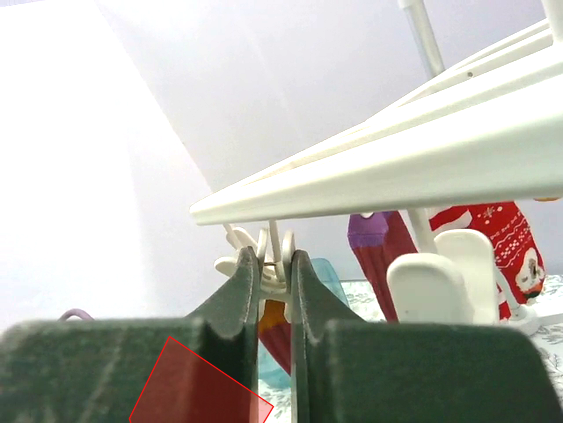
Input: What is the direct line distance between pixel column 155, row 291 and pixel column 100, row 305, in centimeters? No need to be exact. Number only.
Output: 13
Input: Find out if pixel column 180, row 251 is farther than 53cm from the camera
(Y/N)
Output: Y
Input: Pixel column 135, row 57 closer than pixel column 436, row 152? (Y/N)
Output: N
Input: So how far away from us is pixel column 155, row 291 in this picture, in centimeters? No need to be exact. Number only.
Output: 88
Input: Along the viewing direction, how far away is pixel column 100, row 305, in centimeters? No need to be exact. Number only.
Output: 78
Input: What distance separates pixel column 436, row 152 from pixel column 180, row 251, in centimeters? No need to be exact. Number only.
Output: 93
